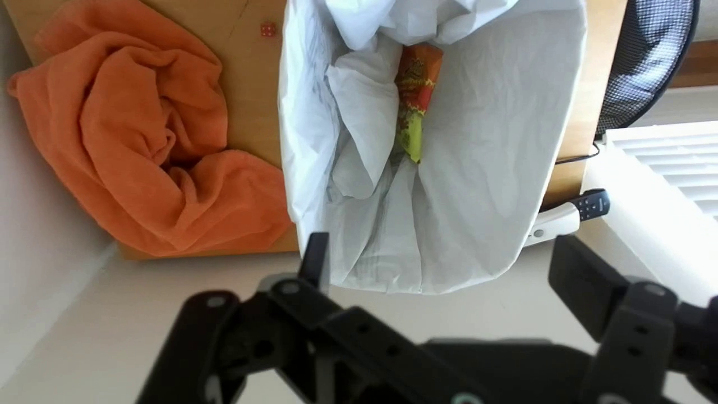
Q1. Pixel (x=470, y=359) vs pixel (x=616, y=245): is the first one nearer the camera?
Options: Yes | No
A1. Yes

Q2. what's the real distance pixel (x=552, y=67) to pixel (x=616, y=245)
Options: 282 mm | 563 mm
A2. 563 mm

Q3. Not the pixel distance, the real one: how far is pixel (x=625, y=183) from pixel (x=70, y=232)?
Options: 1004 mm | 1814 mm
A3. 1004 mm

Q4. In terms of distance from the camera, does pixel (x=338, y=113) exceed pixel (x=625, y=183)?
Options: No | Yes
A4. No

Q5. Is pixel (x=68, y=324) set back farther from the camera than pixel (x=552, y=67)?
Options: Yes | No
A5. Yes

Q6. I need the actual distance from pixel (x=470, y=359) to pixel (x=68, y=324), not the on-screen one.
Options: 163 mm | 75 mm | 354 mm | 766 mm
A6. 766 mm

